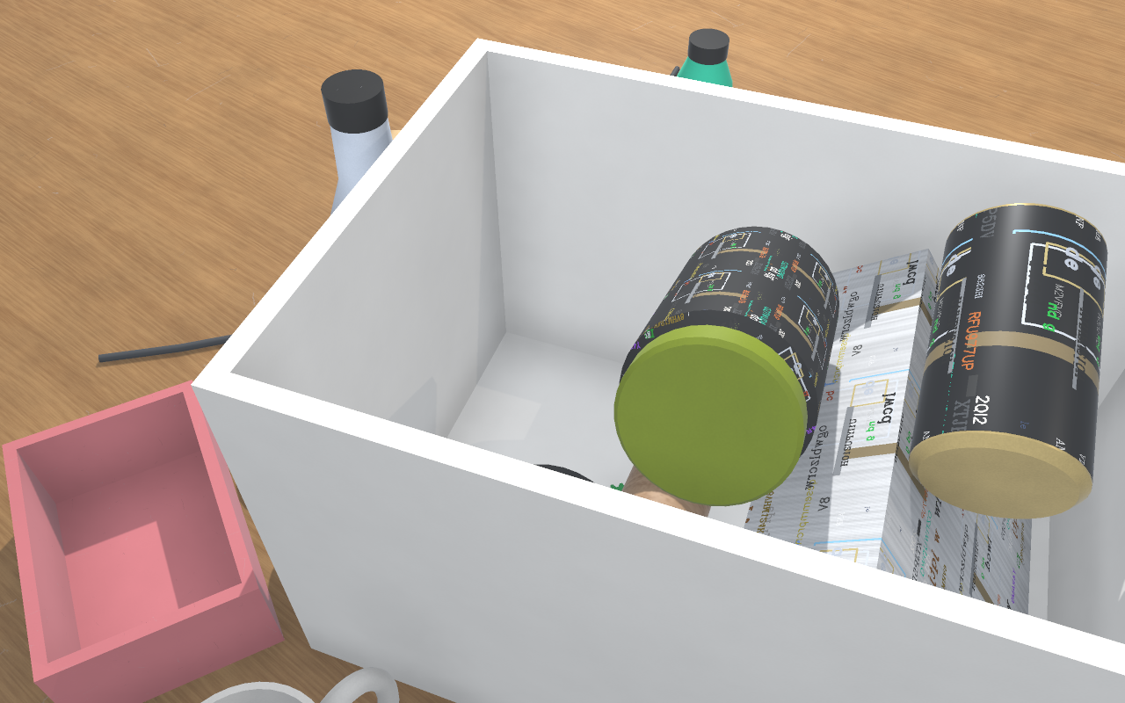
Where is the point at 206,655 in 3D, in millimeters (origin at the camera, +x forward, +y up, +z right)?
(486, -156, -184)

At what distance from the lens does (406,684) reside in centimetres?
49.5

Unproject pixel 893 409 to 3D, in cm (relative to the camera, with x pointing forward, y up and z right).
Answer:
(40.1, -2.5, 14.1)

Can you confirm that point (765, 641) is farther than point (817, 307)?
No

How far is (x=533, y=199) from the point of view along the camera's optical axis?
1.848 ft

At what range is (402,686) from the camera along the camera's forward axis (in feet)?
1.619

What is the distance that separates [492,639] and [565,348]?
271 mm

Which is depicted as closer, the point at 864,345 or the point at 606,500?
the point at 606,500

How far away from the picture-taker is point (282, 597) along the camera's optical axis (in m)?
0.528

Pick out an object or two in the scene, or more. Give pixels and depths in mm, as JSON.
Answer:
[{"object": "jar", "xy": [730, 369], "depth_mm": 333}]

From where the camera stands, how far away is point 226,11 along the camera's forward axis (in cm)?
96.9

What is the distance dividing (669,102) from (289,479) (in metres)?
0.265

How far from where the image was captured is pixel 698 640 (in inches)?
13.64

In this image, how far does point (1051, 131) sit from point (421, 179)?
24.56 inches

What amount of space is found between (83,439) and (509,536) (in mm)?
327

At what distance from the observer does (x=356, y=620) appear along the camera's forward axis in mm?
455

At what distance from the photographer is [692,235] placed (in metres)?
0.540
